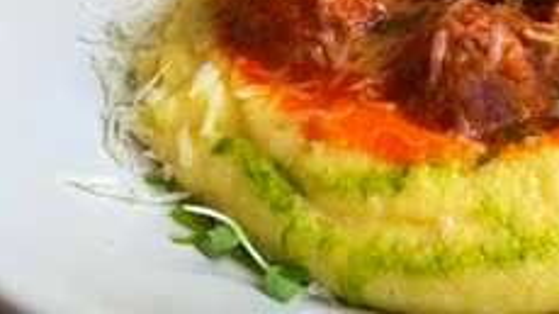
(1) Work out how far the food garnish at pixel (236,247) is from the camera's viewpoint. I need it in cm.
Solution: The range from the camera to the food garnish at pixel (236,247) is 41.8 centimetres.
